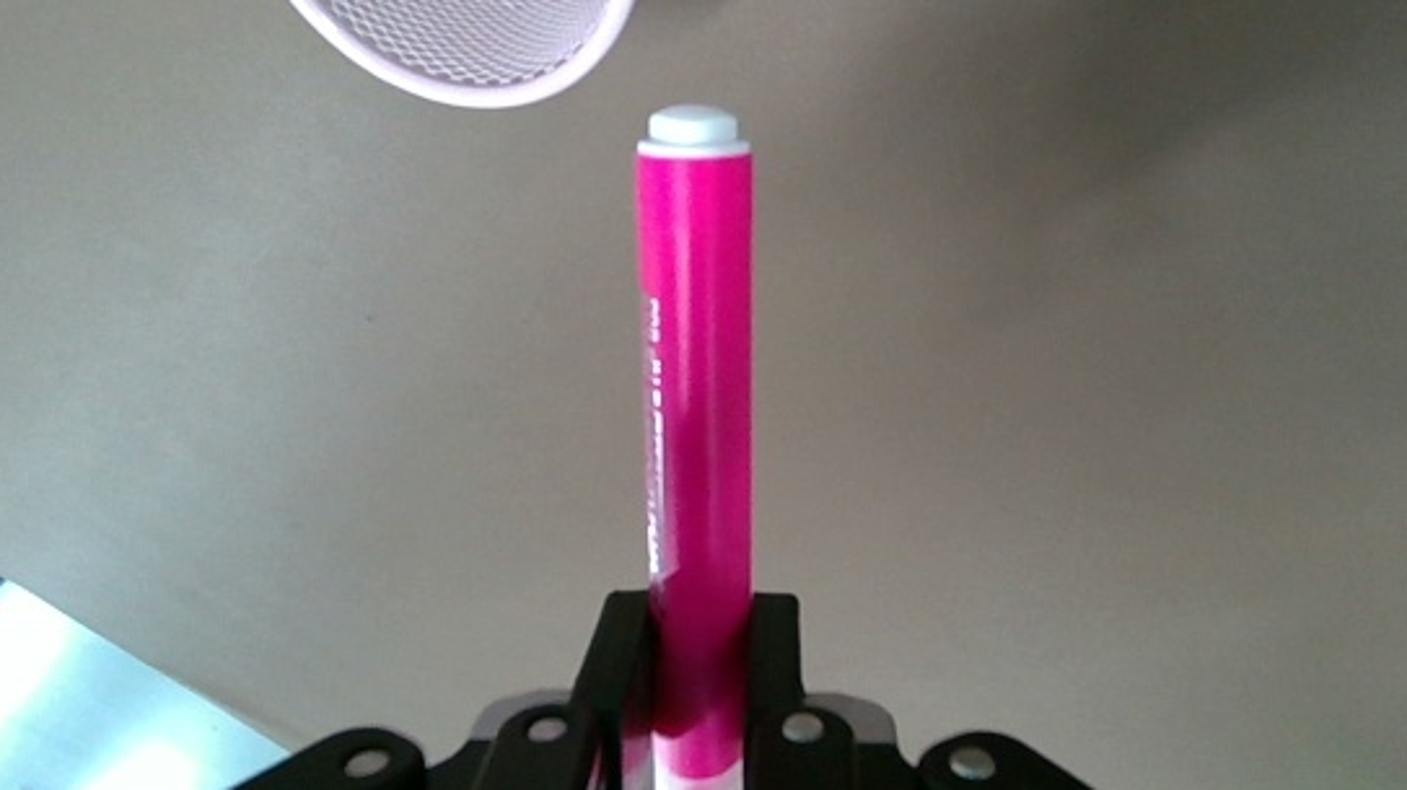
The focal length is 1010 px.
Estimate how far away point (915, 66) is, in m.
0.29
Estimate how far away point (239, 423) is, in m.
0.48
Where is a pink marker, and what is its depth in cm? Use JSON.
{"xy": [693, 156], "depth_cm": 12.1}
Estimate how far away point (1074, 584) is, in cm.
40.5
